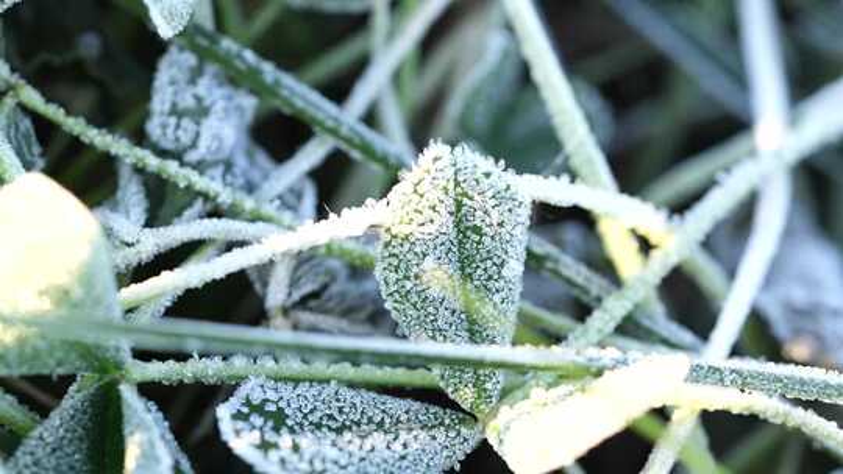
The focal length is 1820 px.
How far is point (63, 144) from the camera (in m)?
0.170
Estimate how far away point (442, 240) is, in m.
0.138
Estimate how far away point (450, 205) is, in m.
0.137
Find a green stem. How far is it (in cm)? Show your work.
Location: (275, 370)
Endpoints: (125, 370), (434, 376)
Size in the image = sqrt((434 - 125)**2 + (376 - 370)**2) = 309 px
Physical size ~ 2.3 cm
Distance = focal length * physical size / size in the image = 1820 * 2.3 / 309 = 13.5 cm
